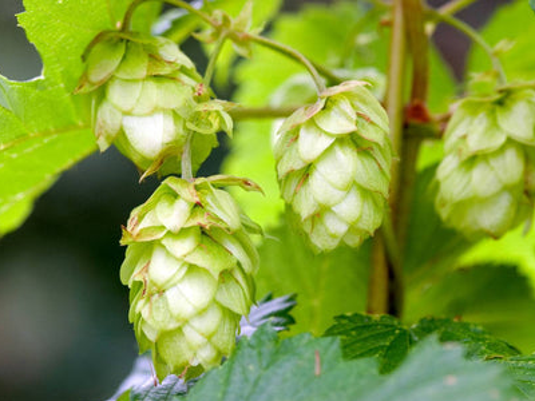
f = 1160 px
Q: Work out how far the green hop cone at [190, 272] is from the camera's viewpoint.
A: About 22.7cm
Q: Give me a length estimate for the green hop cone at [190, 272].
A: About 3.9cm
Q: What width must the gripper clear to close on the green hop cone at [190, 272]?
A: About 2.6cm
